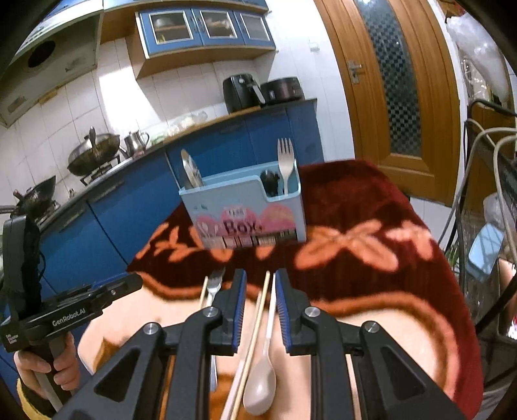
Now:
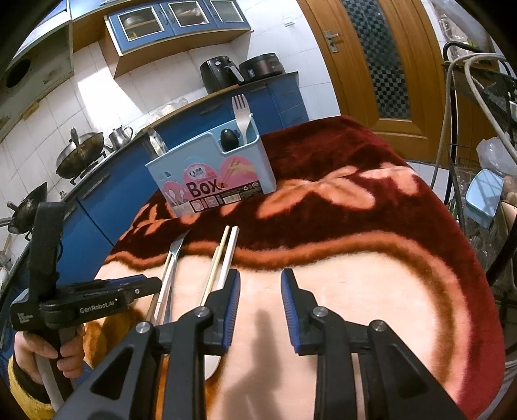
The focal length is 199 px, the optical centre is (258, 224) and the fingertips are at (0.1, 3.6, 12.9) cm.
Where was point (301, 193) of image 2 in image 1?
[335, 248]
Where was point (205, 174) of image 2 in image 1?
[245, 216]
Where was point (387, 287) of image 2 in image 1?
[403, 337]
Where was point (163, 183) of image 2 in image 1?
[197, 215]
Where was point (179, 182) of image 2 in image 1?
[216, 217]
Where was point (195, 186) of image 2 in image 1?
[232, 225]
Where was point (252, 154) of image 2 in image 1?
[293, 204]
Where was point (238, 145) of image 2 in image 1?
[278, 191]
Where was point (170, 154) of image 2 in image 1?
[210, 190]
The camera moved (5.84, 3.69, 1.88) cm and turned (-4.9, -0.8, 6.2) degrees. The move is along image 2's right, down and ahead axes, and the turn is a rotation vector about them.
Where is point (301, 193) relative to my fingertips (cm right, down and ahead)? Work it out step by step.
In image 1: (335, 248)
Lens distortion: too large to triangulate
Estimated depth ≈ 24.1 cm
Right of the camera = (x − centre x) × depth ÷ focal length = (301 − 258) × 24.1 ÷ 199 = 5.2 cm
Down from the camera = (y − centre y) × depth ÷ focal length = (193 − 224) × 24.1 ÷ 199 = -3.8 cm
Offset = (right, down, depth) − fingertips = (5.2, -3.8, 24.1) − (0.1, 3.6, 12.9) = (5.1, -7.4, 11.2) cm
Between the fingers? no
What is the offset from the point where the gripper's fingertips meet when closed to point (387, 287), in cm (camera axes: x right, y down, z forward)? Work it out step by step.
In image 1: (403, 337)
Lens distortion: too large to triangulate
Estimated depth ≈ 11.6 cm
Right of the camera ≈ 9.3 cm
Down from the camera ≈ 4.5 cm
Offset = (right, down, depth) − fingertips = (9.3, 4.5, 11.6) − (0.1, 3.6, 12.9) = (9.2, 0.9, -1.3) cm
Between the fingers? no
